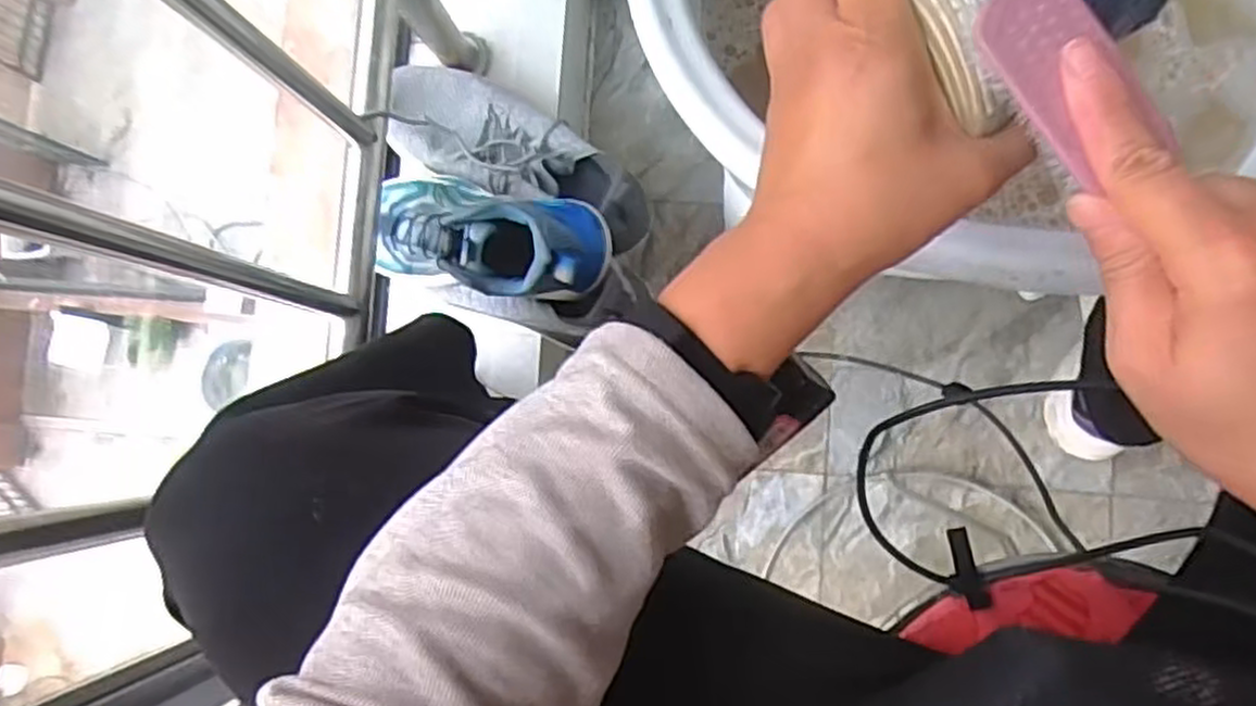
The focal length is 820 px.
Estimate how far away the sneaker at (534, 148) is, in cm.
80.4
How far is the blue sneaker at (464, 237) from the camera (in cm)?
71.8
